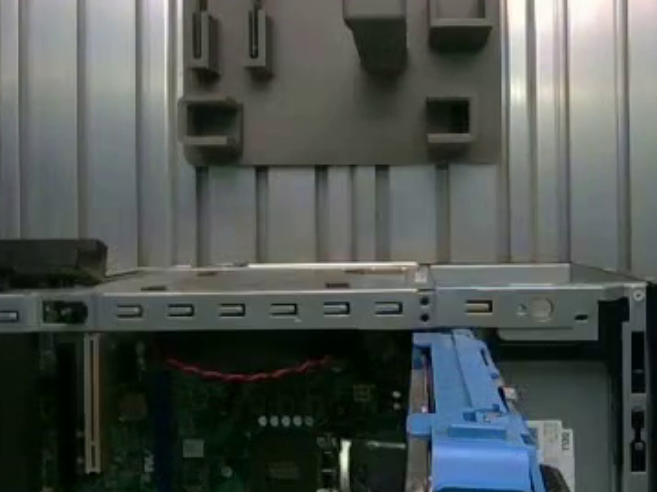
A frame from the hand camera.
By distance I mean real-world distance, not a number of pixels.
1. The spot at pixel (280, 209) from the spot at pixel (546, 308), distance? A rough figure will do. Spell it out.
Twenty-three centimetres.
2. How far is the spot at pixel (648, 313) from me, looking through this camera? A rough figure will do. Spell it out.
Thirty centimetres.
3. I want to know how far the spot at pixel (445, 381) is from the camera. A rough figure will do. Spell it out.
Eighteen centimetres.
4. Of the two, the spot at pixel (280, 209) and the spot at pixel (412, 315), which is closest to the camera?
The spot at pixel (412, 315).
